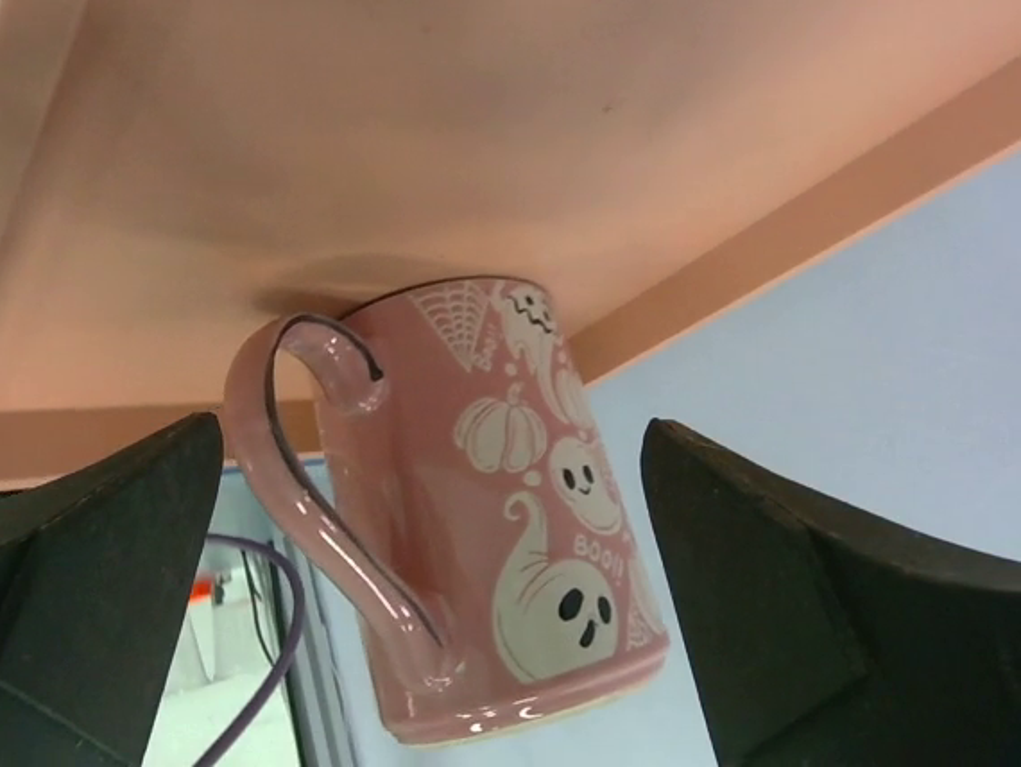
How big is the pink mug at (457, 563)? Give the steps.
True span ~ 11.3 cm
Edge pixels: (367, 305), (514, 724)
Span in pixels = sqrt((514 - 367)**2 + (724 - 305)**2) = 444 px
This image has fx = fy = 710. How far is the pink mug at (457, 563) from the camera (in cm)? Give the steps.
Distance from the camera = focal length * true span / span in pixels = 710 * 11.3 / 444 = 18.1 cm
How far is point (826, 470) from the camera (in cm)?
32.2
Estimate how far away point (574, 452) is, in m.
0.193
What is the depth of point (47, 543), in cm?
8.2
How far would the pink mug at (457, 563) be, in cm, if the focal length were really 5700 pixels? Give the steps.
Distance from the camera = focal length * true span / span in pixels = 5700 * 11.3 / 444 = 145.1 cm
